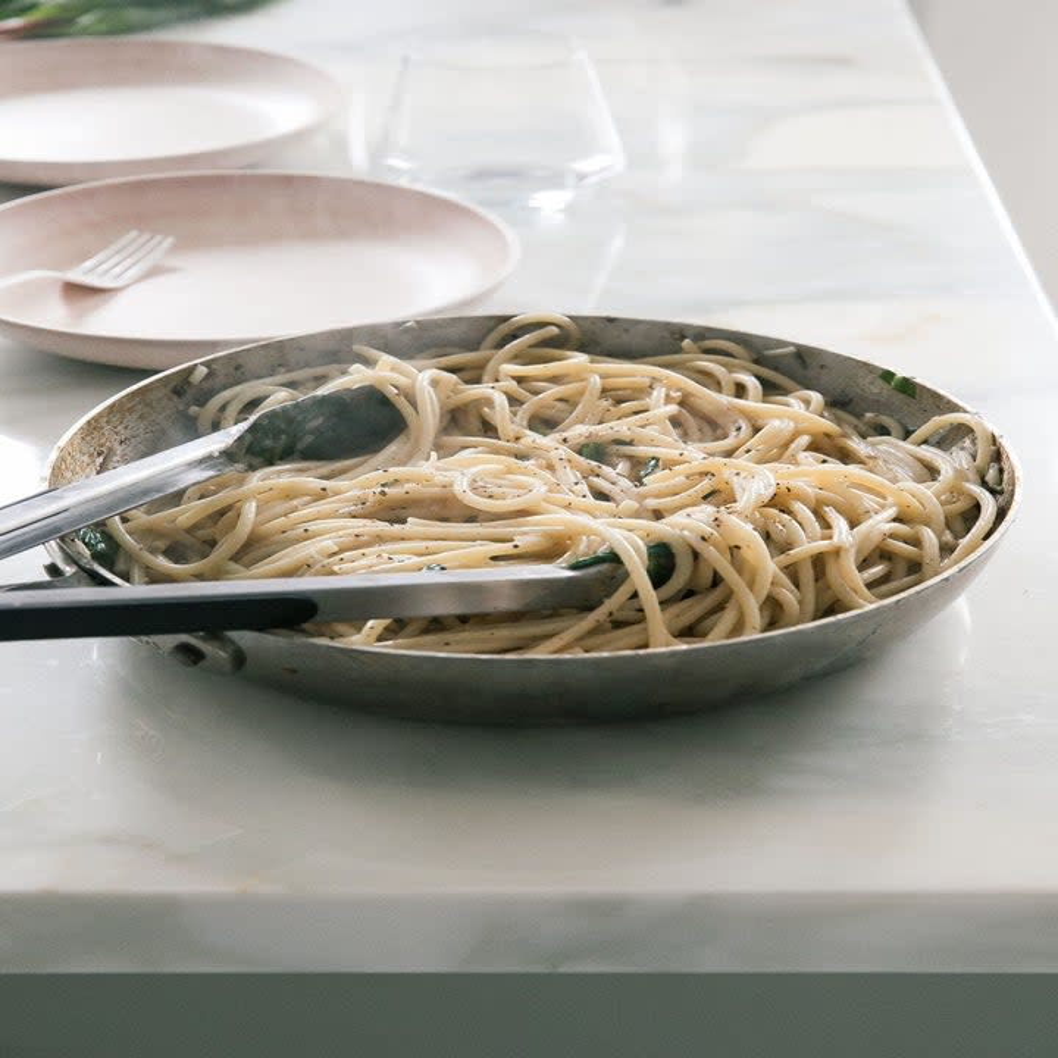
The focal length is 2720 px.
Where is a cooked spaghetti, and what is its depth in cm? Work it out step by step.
Location: (592, 491)
Endpoints: (115, 520), (989, 491)
Apparent size = sqrt((989 - 115)^2 + (520 - 491)^2) = 874 px
True size: about 26.0 cm
Depth = focal length * true size / apparent size = 2720 * 26.0 / 874 = 80.9 cm
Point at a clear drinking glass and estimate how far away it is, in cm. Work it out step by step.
Location: (500, 119)
Endpoints: (388, 113), (614, 128)
Apparent size = sqrt((614 - 388)^2 + (128 - 113)^2) = 226 px
True size: about 10.5 cm
Depth = focal length * true size / apparent size = 2720 * 10.5 / 226 = 126.4 cm
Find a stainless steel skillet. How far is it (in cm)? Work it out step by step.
Location: (519, 676)
Endpoints: (49, 478), (967, 581)
Apparent size = sqrt((967 - 49)^2 + (581 - 478)^2) = 924 px
True size: about 24.3 cm
Depth = focal length * true size / apparent size = 2720 * 24.3 / 924 = 71.5 cm
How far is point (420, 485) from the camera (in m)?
0.814
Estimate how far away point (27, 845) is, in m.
0.698
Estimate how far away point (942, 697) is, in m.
0.758
